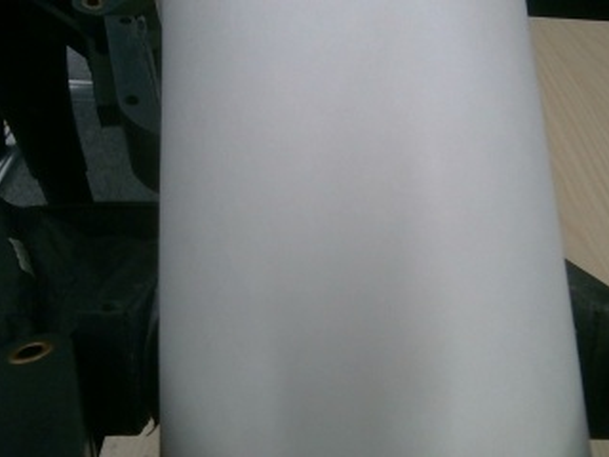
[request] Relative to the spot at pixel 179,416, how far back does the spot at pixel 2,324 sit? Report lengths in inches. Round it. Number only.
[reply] 8
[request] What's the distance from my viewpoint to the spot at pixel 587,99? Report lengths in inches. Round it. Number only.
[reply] 14
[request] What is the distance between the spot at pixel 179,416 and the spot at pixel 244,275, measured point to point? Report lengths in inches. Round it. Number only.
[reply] 1
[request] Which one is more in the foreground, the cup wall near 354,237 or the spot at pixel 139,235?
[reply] cup wall near 354,237
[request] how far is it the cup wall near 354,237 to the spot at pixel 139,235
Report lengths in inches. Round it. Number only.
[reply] 16
